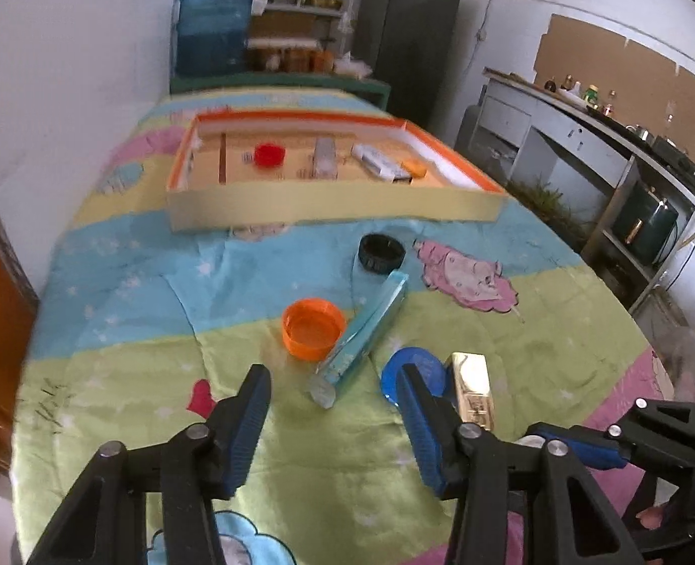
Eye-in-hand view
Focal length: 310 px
the depth at the spot at (142, 293)? (Unit: millimeters) 145 millimetres
the depth at the spot at (387, 333)? (Unit: millimeters) 161 millimetres
the depth at the spot at (193, 382)? (Unit: millimeters) 118 millimetres
the depth at the spot at (122, 141)? (Unit: millimeters) 321 millimetres
the depth at the spot at (419, 462)? (Unit: millimeters) 82 millimetres
the depth at the spot at (221, 322)? (Unit: millimeters) 144 millimetres
need distance the spot at (122, 141) to the spot at (193, 382)
(Unit: millimeters) 407 millimetres
